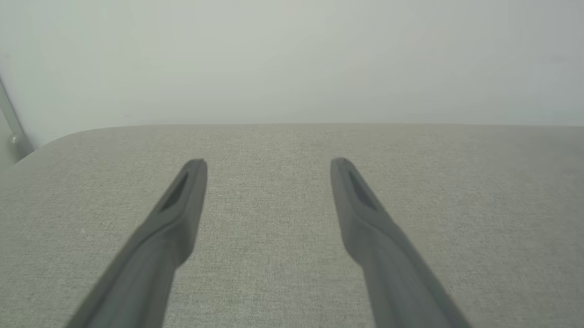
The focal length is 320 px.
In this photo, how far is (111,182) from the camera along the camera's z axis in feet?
1.165

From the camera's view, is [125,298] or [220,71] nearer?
[125,298]

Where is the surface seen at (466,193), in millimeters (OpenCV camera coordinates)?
(181, 30, 329)

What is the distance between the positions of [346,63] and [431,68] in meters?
0.180

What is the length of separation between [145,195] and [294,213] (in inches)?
6.36

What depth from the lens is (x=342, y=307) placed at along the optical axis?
0.742 ft

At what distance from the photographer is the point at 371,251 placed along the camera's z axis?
2.96 inches

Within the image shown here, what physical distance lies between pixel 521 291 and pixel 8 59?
0.980m

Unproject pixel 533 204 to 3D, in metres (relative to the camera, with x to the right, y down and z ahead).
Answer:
(0.240, 0.040, 0.314)

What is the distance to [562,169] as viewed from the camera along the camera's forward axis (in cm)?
36.9

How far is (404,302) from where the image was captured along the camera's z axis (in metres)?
0.063

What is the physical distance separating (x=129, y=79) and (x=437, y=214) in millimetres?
673

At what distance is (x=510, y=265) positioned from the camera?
0.832 ft

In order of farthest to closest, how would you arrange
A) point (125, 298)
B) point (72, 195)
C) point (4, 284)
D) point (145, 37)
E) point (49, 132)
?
point (49, 132)
point (145, 37)
point (72, 195)
point (4, 284)
point (125, 298)

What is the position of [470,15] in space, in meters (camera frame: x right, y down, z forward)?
(0.349, -0.291, 0.594)

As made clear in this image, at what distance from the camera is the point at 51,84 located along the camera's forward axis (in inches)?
27.21

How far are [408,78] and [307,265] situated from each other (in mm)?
541

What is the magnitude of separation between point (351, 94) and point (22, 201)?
592 mm

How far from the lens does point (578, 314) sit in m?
0.220

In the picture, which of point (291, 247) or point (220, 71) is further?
point (220, 71)

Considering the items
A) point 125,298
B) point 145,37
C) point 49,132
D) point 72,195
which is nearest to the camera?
point 125,298

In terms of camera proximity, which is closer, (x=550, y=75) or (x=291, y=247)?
(x=291, y=247)

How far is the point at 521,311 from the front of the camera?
0.730 ft
